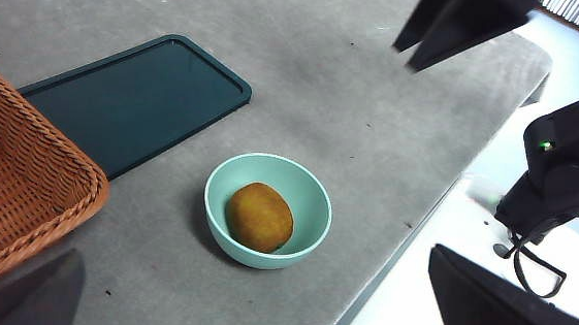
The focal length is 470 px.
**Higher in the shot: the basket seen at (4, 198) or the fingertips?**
The basket seen at (4, 198) is higher in the shot.

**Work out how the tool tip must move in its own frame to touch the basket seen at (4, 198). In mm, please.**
Move the gripper 231 mm left, 122 mm down and 279 mm forward.

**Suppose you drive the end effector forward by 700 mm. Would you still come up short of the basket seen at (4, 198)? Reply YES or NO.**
NO

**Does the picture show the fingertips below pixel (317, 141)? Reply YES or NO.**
YES.

